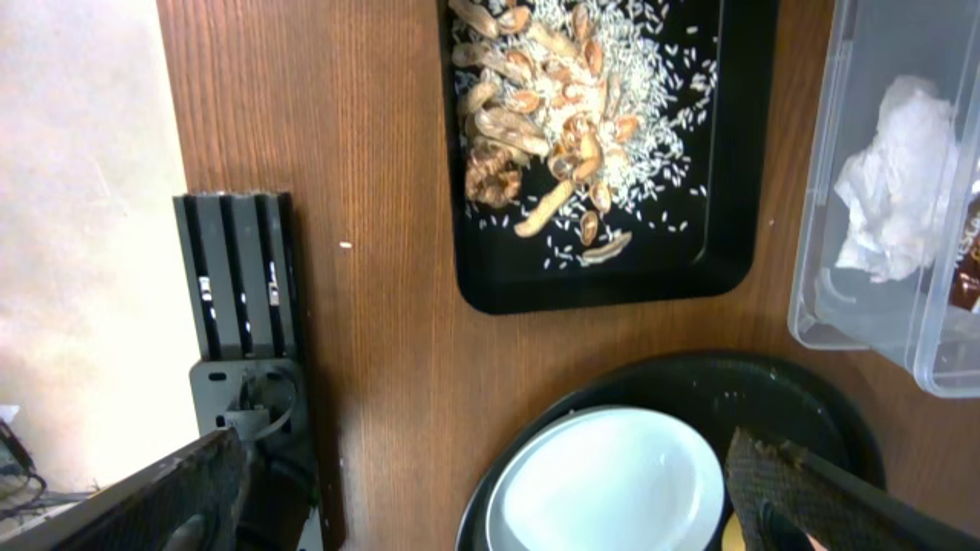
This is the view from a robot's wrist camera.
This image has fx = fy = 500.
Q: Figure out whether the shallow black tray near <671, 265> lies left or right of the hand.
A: right
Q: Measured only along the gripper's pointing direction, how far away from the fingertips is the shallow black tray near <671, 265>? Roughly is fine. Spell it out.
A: twenty-five centimetres
